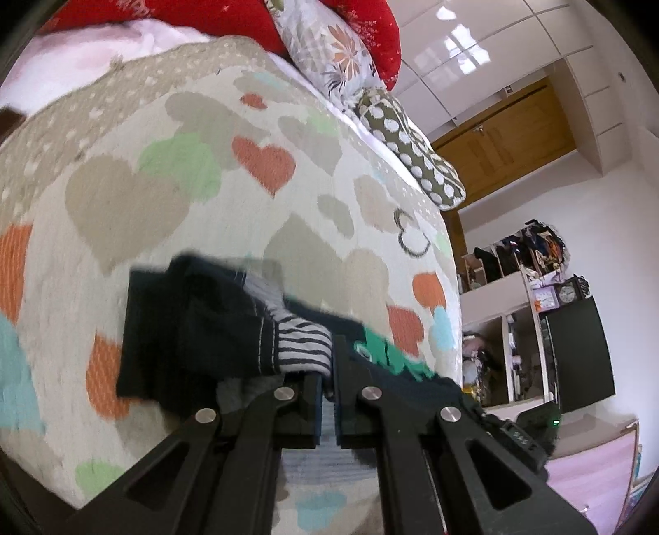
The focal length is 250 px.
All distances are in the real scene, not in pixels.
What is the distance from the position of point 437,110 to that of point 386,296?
6.547 ft

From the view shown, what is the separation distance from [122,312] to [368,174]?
44.7 cm

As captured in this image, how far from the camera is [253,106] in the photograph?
1.010 ft

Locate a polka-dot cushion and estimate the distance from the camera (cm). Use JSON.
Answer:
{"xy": [412, 143], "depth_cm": 59.0}

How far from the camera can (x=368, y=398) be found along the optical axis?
0.077m

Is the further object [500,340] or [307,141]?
[500,340]

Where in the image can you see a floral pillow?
[330, 49]

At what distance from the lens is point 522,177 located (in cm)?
225.1

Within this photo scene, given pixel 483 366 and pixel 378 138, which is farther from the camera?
pixel 483 366

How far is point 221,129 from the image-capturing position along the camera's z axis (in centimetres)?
25.6

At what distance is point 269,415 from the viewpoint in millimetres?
68

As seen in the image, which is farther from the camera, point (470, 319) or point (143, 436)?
point (470, 319)

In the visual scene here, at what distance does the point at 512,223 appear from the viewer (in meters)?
2.186

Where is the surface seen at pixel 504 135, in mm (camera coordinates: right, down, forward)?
(1926, -1535, 1924)

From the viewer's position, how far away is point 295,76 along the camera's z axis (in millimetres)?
450

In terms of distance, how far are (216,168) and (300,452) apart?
292 mm

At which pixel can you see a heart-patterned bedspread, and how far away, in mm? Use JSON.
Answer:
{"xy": [164, 173], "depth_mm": 191}

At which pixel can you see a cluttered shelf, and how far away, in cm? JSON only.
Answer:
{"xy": [527, 288], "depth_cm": 127.4}

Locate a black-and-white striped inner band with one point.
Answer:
(304,345)

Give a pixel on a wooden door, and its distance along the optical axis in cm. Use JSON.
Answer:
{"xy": [506, 136], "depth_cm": 192.5}

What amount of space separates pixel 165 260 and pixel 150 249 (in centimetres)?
1.6

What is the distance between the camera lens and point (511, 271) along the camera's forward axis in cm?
171.3

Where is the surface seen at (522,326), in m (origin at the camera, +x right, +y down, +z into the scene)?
(1.332, 0.339, 1.320)
